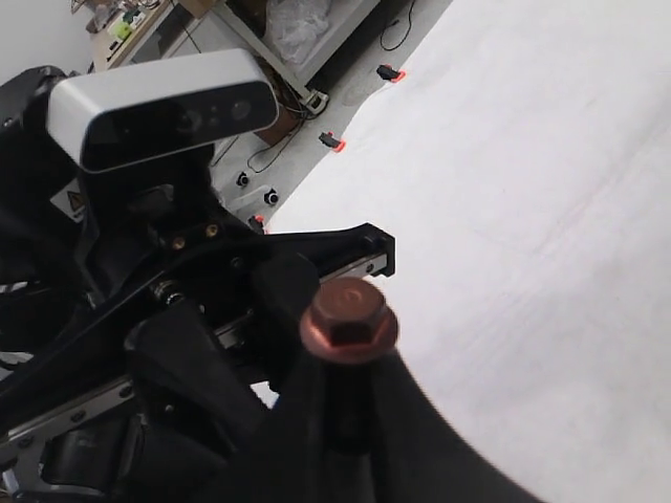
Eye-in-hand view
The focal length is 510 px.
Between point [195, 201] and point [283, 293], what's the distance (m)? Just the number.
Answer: 0.05
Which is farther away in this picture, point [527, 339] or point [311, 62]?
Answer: point [311, 62]
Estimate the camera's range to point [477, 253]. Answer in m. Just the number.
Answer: 0.45
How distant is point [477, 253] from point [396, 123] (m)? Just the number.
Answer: 0.24
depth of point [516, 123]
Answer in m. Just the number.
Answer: 0.50
